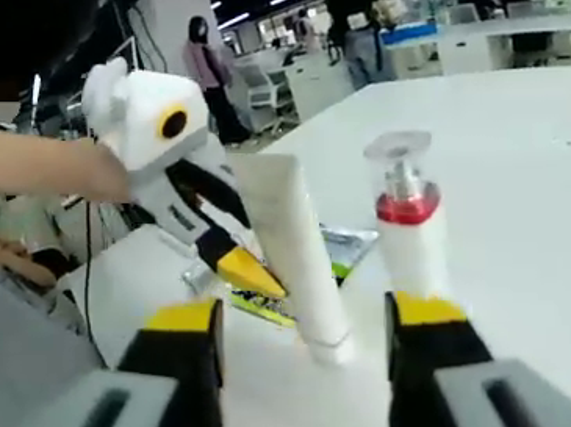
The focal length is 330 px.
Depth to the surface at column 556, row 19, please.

1657 millimeters

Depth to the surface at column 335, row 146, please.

698 millimeters

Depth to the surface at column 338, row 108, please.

972 millimeters

